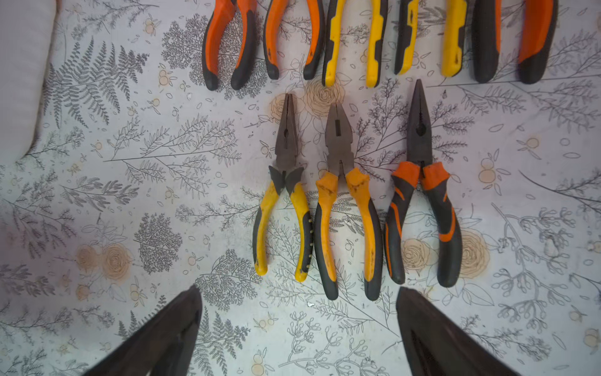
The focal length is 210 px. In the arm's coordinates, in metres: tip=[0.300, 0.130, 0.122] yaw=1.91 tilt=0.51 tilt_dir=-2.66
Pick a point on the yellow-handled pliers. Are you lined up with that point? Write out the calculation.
Yellow-handled pliers: at (286, 175)
Spot straight below the gripper: (304, 249)
Error right in the image ≈ -0.017 m
Error up in the image ≈ 0.062 m
Image right, in the arm's axes = (cos(yaw), sin(yaw)) = (cos(1.91), sin(1.91)) = (-0.333, 0.943)
Image up, in the arm's axes = (-sin(yaw), cos(yaw)) = (-0.943, -0.333)
Move = error right * image right + error up * image up = -0.017 * (-0.333, 0.943) + 0.062 * (-0.943, -0.333) = (-0.053, -0.037) m
Goal = tip + move = (0.300, 0.130) + (-0.053, -0.037) = (0.247, 0.093) m
Distance to move = sqrt((-0.053)^2 + (-0.037)^2) = 0.065 m
Lined up (within 0.02 m)? 0.065 >= 0.02, so no
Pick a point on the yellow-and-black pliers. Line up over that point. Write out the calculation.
Yellow-and-black pliers: at (376, 43)
Spot straight below the gripper: (304, 249)
Error right in the image ≈ 0.061 m
Error up in the image ≈ 0.167 m
Image right, in the arm's axes = (cos(yaw), sin(yaw)) = (cos(1.91), sin(1.91)) = (-0.333, 0.943)
Image up, in the arm's axes = (-sin(yaw), cos(yaw)) = (-0.943, -0.333)
Move = error right * image right + error up * image up = 0.061 * (-0.333, 0.943) + 0.167 * (-0.943, -0.333) = (-0.178, 0.002) m
Goal = tip + move = (0.300, 0.130) + (-0.178, 0.002) = (0.122, 0.132) m
Distance to move = sqrt((-0.178)^2 + 0.002^2) = 0.178 m
Lined up already (within 0.02 m)? 0.178 >= 0.02, so no
